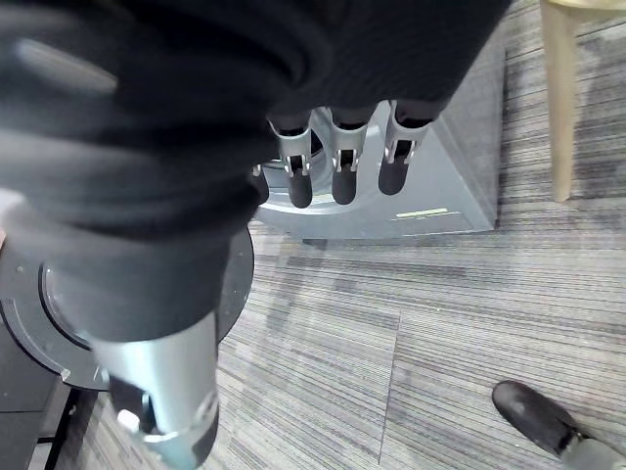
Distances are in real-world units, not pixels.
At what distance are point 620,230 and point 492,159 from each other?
0.696 feet

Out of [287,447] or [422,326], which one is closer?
[422,326]

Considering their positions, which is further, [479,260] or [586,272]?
[479,260]

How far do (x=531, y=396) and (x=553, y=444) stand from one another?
0.065 m

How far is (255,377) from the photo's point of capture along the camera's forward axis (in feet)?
2.866

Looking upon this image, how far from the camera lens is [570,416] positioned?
0.442 m

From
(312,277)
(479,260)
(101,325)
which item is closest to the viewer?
(101,325)

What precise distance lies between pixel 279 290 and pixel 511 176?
0.619m

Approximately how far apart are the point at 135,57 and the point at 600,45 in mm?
811

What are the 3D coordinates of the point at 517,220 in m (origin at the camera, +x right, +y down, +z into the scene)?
(0.394, -0.051, 0.554)

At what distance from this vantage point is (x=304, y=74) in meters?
0.064

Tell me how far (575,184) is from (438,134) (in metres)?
0.345

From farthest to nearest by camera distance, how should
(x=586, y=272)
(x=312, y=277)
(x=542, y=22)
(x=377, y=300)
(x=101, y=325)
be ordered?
(x=312, y=277) > (x=377, y=300) > (x=586, y=272) > (x=542, y=22) > (x=101, y=325)

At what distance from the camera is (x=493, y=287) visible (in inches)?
21.65

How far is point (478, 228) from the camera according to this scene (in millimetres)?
553

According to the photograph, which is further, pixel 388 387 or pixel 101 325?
pixel 388 387

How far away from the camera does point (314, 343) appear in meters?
0.775

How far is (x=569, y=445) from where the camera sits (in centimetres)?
41.2

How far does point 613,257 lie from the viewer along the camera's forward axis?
0.457 m

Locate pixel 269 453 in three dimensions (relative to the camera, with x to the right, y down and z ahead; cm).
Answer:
(-7.1, 51.0, 77.3)

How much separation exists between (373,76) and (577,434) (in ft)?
1.929

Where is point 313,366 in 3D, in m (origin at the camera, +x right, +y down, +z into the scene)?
(0.038, 0.288, 0.758)

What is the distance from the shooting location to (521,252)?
1.759 feet
